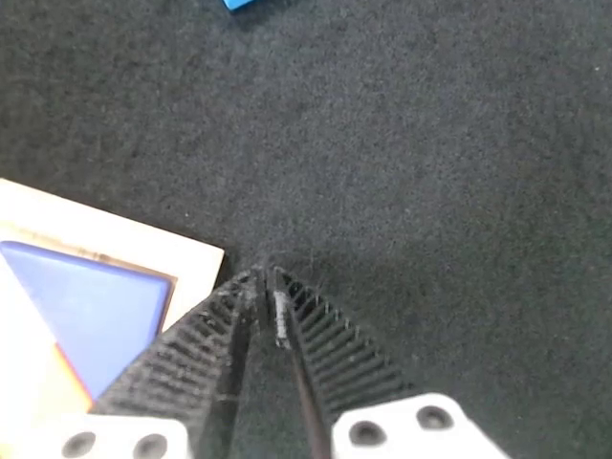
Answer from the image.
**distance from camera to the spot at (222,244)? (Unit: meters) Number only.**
0.135

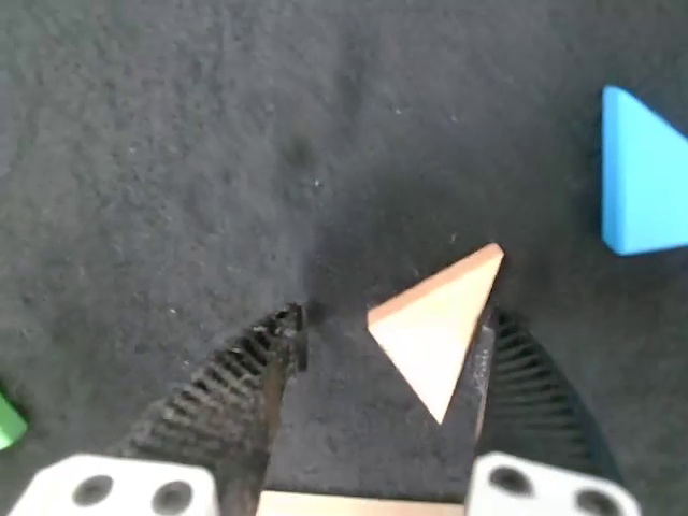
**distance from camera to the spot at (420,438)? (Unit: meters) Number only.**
0.145

